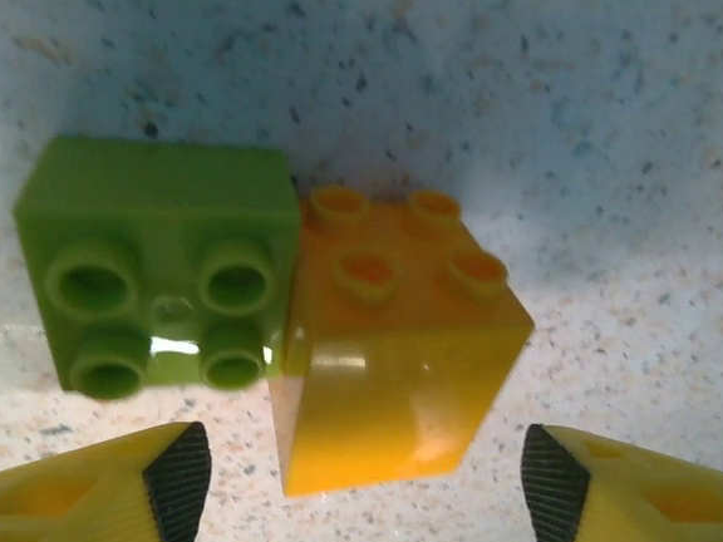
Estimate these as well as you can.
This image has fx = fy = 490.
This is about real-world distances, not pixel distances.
1. For the log: distance between the point at <512, 226> and the point at <328, 341>?
about 5.5cm
2. How far into the scene is the point at <663, 220>, counting from the camera?
about 10.8cm
3. From the camera, how far is the point at <527, 185>?
about 9.2cm
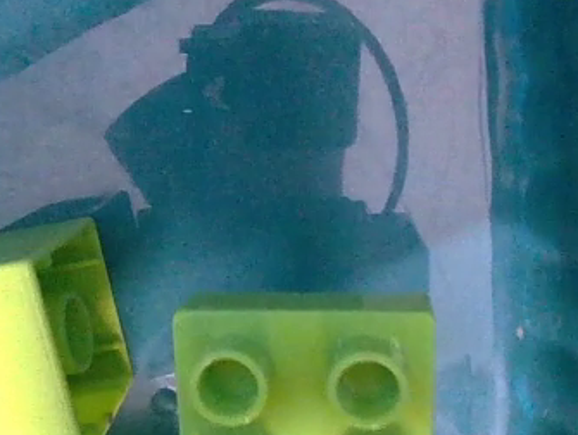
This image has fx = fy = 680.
4. For the log: distance between the point at <273, 328> and the point at <335, 264>?
about 4.6cm
5. How far into the scene is the point at <335, 264>, counting from the camera?
about 12.1cm
6. From the camera, how far is the point at <459, 237>?
about 12.0cm
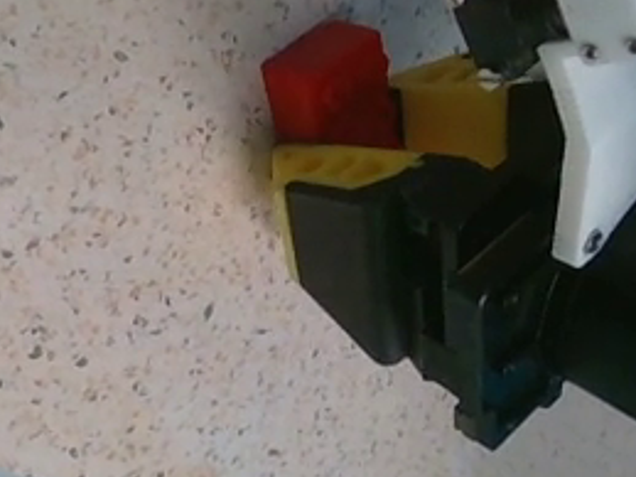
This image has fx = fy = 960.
7. For the log: distance between the point at <185, 239> and the point at <18, 136>?
about 6.8cm
8. How far into the scene is the point at <482, 121>, counting from the camera?
about 27.3cm
9. From the camera, how far is the point at <610, 1>?
about 18.1cm
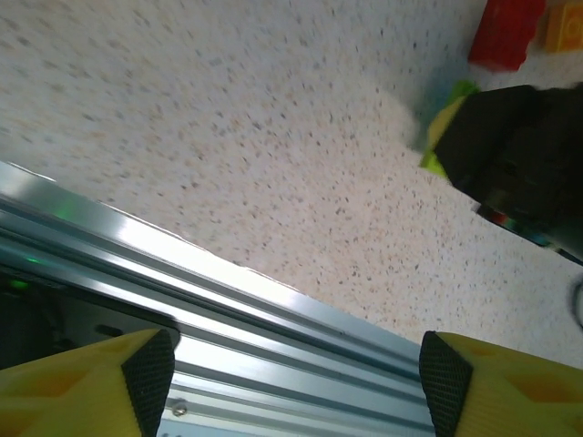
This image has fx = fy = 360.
10. For the log: distance between the point at <438, 327> and the point at <441, 421>?
about 29.3cm
11. How far into the scene is the point at <438, 327>, counting from the camera?
about 34.5cm
12. From the camera, how far is the point at <441, 421>?
about 8.0cm
